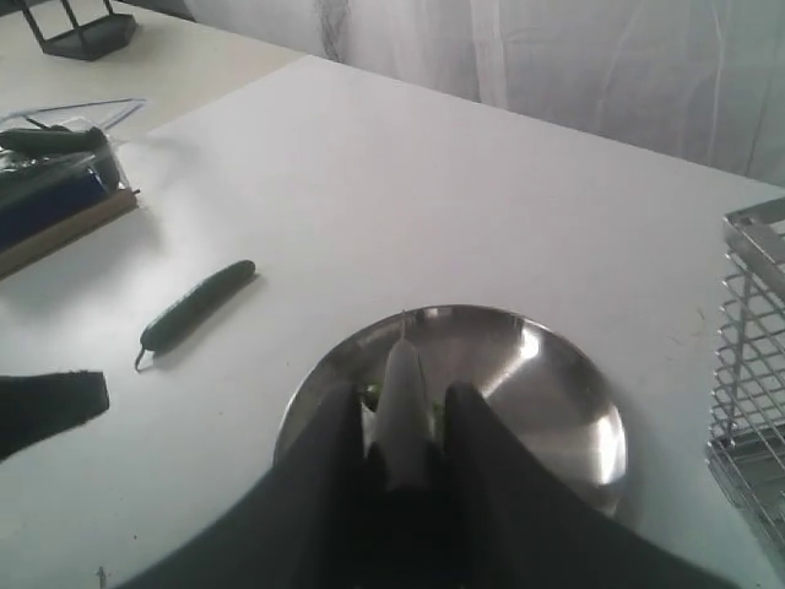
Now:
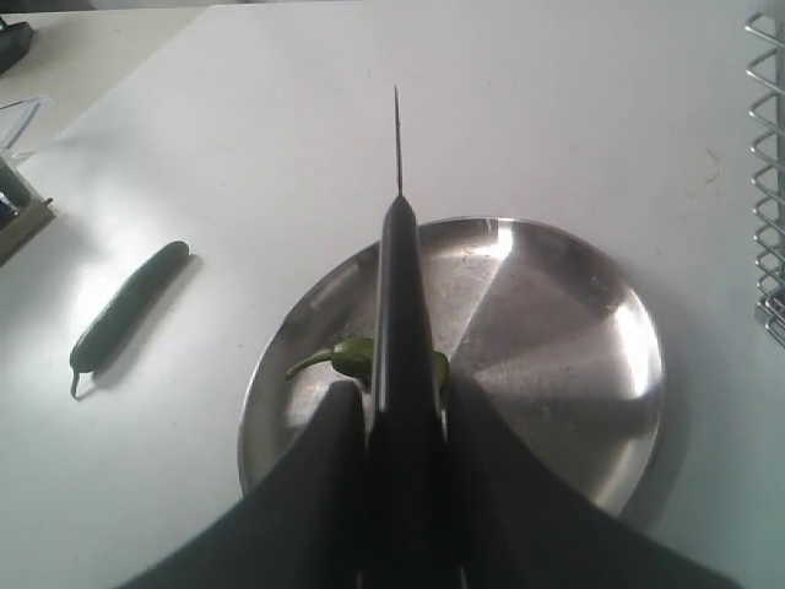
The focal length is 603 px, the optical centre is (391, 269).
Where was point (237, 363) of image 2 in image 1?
[282, 377]
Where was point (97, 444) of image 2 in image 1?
[152, 413]
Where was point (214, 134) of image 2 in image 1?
[292, 174]
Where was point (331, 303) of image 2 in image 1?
[372, 349]
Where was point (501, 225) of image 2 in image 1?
[526, 325]
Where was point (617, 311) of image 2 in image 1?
[600, 419]
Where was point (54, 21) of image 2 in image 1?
[157, 21]
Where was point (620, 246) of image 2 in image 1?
[613, 367]
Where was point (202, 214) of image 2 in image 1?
[271, 241]
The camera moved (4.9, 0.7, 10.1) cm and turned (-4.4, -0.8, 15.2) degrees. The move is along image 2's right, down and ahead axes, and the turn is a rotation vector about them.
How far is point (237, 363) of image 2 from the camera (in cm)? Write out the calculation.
Match in image 1: (282, 377)
Lens distortion: small
With the camera's turn undone = (282, 377) rotated by (4.4, 0.8, -15.2) degrees = (317, 353)
Disparity in x = 317 − 237 = 80 px
Pixels from centre = 317 − 391 = -74 px
Depth = (focal length × move right − pixels from centre × move ahead) / disparity = (603 × 4.9 − (-74) × 10.1) / 80 = (2954.7 − (-747.4)) / 80 = 3702.1 / 80 = 46.3 cm
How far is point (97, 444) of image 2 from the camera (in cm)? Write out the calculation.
Match in image 1: (152, 413)
Lens distortion: small
With the camera's turn undone = (152, 413) rotated by (4.4, 0.8, -15.2) degrees = (205, 420)
Disparity in x = 205 − 97 = 108 px
Pixels from centre = 205 − 391 = -186 px
Depth = (focal length × move right − pixels from centre × move ahead) / disparity = (603 × 4.9 − (-186) × 10.1) / 108 = (2954.7 − (-1878.6)) / 108 = 4833.3 / 108 = 44.8 cm
